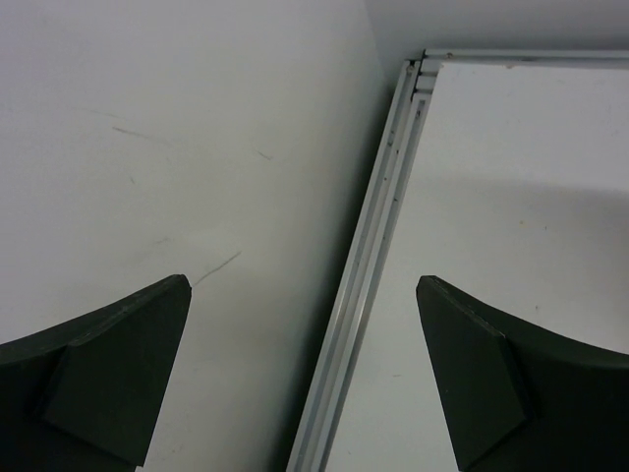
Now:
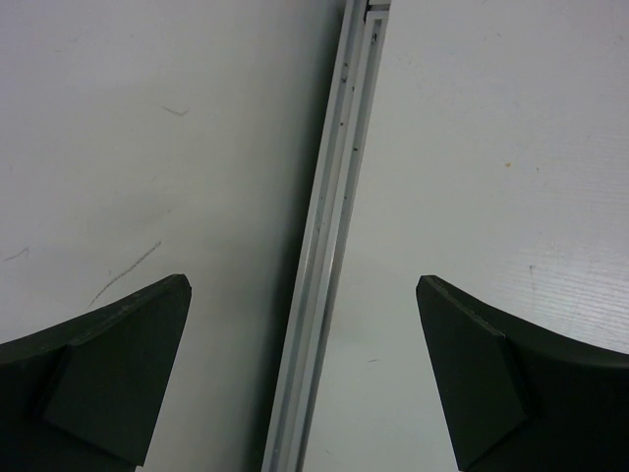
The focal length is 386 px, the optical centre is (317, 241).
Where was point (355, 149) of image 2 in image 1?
[395, 200]
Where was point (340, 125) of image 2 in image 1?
[384, 180]
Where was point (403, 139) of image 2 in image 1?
[436, 194]
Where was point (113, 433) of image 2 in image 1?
on the gripper
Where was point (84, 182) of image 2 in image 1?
[202, 199]
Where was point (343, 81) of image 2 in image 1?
[389, 145]
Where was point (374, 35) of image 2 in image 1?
[418, 112]
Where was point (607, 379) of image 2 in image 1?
on the gripper
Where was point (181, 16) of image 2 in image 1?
[278, 89]
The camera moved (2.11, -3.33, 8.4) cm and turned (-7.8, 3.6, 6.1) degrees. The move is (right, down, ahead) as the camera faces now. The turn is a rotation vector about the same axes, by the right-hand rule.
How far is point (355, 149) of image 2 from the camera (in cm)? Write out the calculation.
Match in image 1: (395, 200)
Lens distortion: small
With the camera's turn undone = (395, 200) rotated by (7.8, -3.6, -6.1) degrees = (364, 140)
Disparity in x = 364 − 355 = 9 px, too small to triangulate
Estimated depth ≈ 42.9 cm
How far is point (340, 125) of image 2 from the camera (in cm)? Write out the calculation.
Match in image 1: (384, 180)
Lens distortion: small
With the camera's turn undone = (384, 180) rotated by (7.8, -3.6, -6.1) degrees = (351, 120)
Disparity in x = 351 − 340 = 11 px
Pixels from centre = 351 − 317 = 34 px
Depth = (focal length × move right − pixels from centre × move ahead) ÷ disparity = (386 × 2.11 − 34 × 8.4) ÷ 11 = (814.46 − 285.6) ÷ 11 = 528.86 ÷ 11 = 48.1 cm
